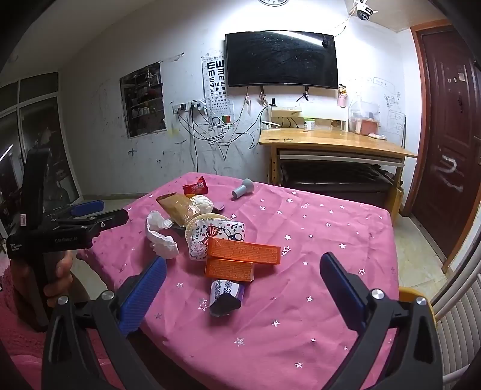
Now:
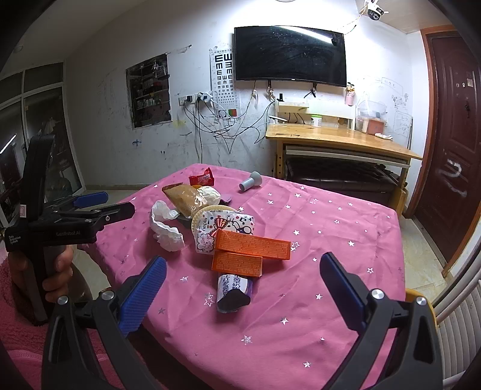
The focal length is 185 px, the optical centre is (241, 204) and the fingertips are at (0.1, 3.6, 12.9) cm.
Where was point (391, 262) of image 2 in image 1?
[384, 263]
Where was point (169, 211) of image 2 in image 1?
[163, 220]
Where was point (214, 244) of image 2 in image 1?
[206, 251]
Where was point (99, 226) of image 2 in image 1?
[95, 232]
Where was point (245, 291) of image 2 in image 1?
[236, 295]
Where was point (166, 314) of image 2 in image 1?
[163, 319]
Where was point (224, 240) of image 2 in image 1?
[215, 247]
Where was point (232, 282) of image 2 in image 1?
[223, 287]
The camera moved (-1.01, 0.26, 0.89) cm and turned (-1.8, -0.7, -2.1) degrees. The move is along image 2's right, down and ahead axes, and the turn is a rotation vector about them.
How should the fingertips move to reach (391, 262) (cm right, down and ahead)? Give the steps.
Match in image 1: (384, 263)
Lens distortion: too large to triangulate
Depth by eye ≈ 19.4 cm
Right of the camera ≈ 22.2 cm
Down from the camera ≈ 8.6 cm
Offset = (right, down, depth) − fingertips = (22.2, 8.6, 19.4) − (0.1, 3.6, 12.9) = (22.1, 5.0, 6.5) cm
Would closing now pinch that exact spot? no
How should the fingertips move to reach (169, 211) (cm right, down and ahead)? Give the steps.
Match in image 1: (163, 220)
Lens distortion: small
Without the rotation = (163, 220) rotated by (1.8, 0.7, 2.1) degrees = (165, 211)
Parallax in x = 165 − 169 = -4 px, too small to triangulate
Depth by eye ≈ 26.8 cm
Right of the camera ≈ -11.1 cm
Down from the camera ≈ 1.0 cm
Offset = (right, down, depth) − fingertips = (-11.1, 1.0, 26.8) − (0.1, 3.6, 12.9) = (-11.2, -2.6, 13.9) cm
Would closing now pinch that exact spot? no
